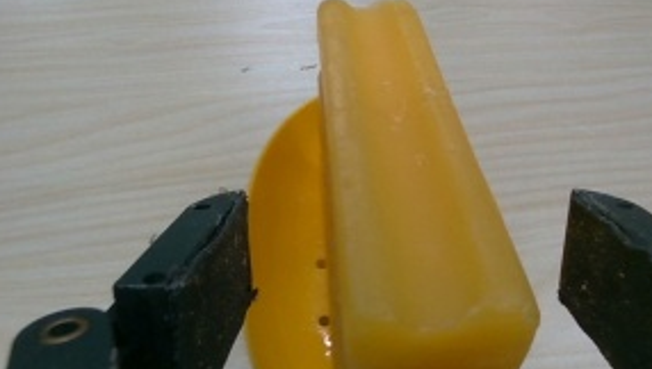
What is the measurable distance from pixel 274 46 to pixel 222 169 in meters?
0.090

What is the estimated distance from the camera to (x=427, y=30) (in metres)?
0.294

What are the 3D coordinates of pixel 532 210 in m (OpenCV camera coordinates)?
(0.094, 0.012, 0.217)

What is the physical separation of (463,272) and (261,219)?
102 mm

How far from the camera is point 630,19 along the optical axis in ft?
1.005

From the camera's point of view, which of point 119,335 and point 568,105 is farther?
point 568,105

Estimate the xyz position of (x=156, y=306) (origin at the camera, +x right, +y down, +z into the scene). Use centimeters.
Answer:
(-2.3, 1.6, 6.8)

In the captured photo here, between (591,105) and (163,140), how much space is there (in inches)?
8.78

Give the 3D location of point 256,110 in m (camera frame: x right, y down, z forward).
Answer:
(-0.034, -0.037, 0.253)

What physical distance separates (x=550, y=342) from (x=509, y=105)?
12.7cm

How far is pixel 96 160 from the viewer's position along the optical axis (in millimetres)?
232

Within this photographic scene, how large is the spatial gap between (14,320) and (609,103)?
29.3 centimetres

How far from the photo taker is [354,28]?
0.405 ft

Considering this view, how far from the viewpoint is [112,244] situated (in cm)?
20.7

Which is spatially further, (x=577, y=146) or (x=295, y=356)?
(x=577, y=146)

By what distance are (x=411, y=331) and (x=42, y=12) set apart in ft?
1.036

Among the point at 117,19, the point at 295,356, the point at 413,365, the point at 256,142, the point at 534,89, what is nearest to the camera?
the point at 413,365

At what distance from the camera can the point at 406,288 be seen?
6.3 centimetres

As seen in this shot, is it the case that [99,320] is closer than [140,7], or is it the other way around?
[99,320]

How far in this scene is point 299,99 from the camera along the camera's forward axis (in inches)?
10.15

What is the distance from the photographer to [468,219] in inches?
2.82

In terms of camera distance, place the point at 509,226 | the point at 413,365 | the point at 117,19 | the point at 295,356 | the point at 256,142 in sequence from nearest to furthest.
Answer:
1. the point at 413,365
2. the point at 295,356
3. the point at 509,226
4. the point at 256,142
5. the point at 117,19

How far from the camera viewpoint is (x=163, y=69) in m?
0.270
